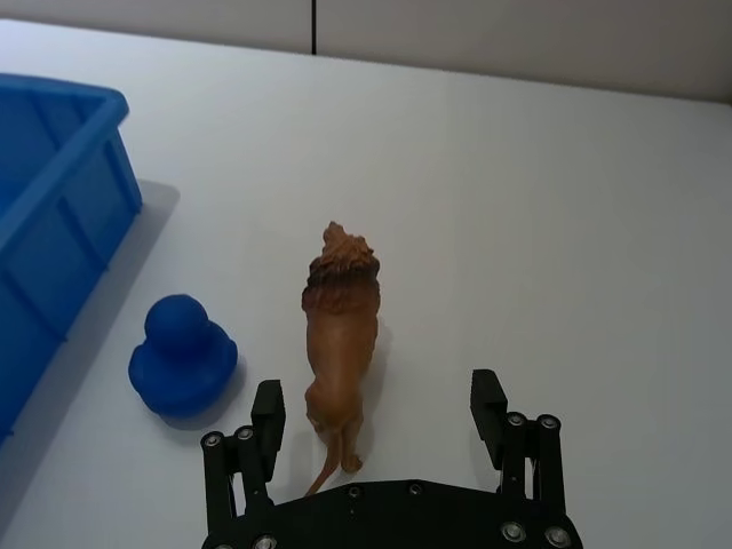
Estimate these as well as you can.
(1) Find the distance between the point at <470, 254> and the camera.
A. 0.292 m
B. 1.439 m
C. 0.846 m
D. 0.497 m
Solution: A. 0.292 m
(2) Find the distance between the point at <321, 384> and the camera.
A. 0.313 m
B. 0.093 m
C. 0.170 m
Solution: C. 0.170 m
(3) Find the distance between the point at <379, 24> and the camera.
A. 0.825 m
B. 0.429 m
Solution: B. 0.429 m
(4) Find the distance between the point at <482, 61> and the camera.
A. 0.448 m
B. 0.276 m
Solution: A. 0.448 m
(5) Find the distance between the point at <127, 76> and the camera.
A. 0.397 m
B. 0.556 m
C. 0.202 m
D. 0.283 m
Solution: A. 0.397 m
